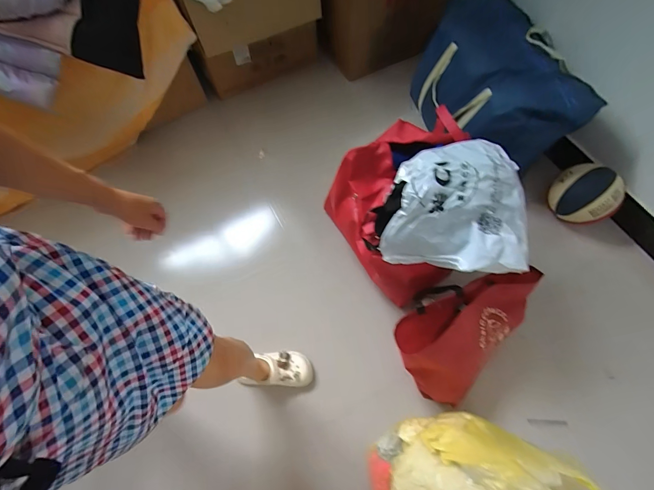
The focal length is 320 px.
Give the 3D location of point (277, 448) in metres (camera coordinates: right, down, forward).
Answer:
(-0.170, 0.705, 1.103)

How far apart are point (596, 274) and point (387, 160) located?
89.5 cm

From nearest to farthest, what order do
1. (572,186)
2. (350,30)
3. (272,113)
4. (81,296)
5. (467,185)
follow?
(81,296) → (467,185) → (572,186) → (350,30) → (272,113)

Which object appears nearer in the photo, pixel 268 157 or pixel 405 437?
pixel 405 437

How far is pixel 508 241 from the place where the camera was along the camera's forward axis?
77.7cm

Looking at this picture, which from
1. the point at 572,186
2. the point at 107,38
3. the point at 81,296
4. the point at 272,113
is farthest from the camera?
the point at 272,113

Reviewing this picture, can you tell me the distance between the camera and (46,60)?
887 mm

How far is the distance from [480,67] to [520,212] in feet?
1.760

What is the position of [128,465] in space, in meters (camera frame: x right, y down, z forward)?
(-0.621, 0.692, 1.000)

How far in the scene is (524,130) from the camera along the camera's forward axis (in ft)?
3.196

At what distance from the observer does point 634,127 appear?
943mm

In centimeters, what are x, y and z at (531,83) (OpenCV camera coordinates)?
(60.3, -47.6, 93.9)

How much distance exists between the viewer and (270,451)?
1100 millimetres

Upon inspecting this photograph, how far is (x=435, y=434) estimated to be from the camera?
0.908m

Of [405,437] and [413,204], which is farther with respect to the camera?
[405,437]

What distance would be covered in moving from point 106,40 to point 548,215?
1583 mm

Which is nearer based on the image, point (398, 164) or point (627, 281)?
point (398, 164)

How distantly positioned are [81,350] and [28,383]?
13.0cm

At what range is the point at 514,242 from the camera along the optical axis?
77.3 cm

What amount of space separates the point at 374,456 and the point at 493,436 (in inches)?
13.37

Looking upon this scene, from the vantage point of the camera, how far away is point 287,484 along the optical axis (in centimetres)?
104.6

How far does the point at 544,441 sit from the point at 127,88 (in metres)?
1.714

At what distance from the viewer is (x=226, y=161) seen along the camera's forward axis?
1.763 meters
